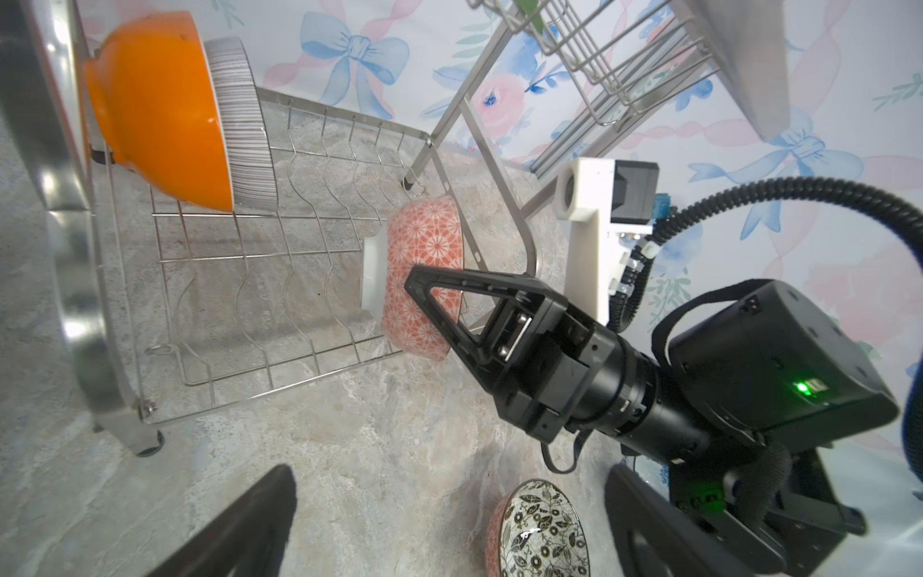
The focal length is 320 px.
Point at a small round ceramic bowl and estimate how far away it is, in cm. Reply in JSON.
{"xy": [536, 542], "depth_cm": 34.3}
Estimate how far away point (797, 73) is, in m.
0.494
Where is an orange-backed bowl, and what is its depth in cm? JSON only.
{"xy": [149, 81], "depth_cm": 18.1}
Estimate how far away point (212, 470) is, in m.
0.232
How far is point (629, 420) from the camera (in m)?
0.194
